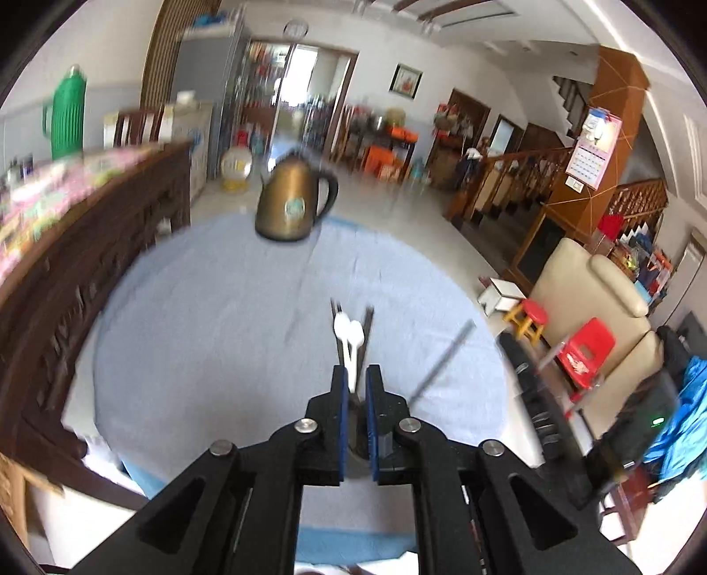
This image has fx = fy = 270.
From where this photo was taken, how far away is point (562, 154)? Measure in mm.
2450 mm
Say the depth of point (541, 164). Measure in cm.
265.5 cm
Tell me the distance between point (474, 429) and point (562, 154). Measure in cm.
405.6 cm
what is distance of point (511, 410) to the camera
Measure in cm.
116.7 cm
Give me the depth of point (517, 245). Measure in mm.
2431 mm
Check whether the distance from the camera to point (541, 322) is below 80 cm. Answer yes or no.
no
